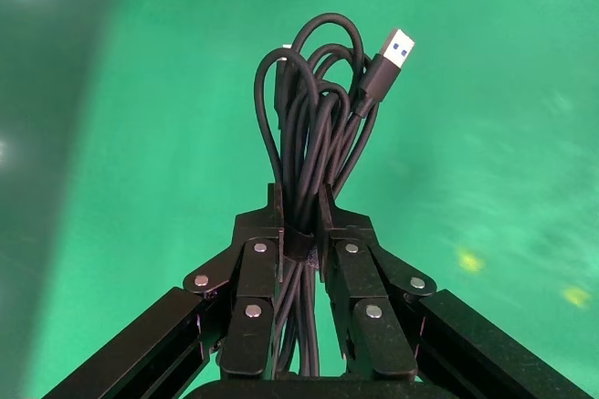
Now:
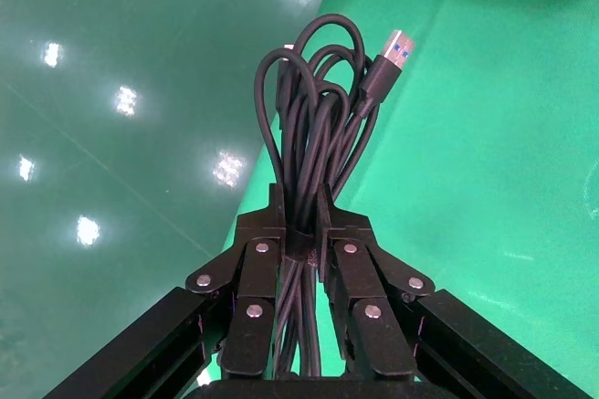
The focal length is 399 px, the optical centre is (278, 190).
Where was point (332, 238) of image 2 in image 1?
on the gripper
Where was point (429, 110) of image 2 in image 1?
[127, 65]
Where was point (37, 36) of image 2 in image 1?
out of view
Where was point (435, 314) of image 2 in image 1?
on the gripper
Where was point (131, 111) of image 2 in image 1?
out of view
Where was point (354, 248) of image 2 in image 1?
on the gripper
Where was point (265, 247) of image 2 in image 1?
on the gripper
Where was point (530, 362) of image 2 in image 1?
on the gripper
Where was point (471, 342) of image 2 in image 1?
on the gripper
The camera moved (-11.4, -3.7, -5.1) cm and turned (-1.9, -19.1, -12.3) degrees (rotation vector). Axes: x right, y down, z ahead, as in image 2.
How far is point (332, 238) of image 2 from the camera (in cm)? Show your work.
Match in image 1: it moves with the camera, so can't triangulate
Depth ~ 12.8 cm
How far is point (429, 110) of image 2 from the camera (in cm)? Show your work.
Match in image 1: (127, 65)
Lens distortion: small
Corrected for the turn = (127, 65) rotated by (1.9, 19.1, 12.3) degrees = (294, 43)
Shift in x = 294 - 429 = -135 px
Pixels from centre = 294 - 278 = 16 px
Depth = (focal length * move right - pixels from centre * move ahead) / shift = (399 * (-11.4) - 16 * (-5.1)) / (-135) = (-4548.6 - (-81.6)) / (-135) = -4467 / (-135) = 33.1 cm
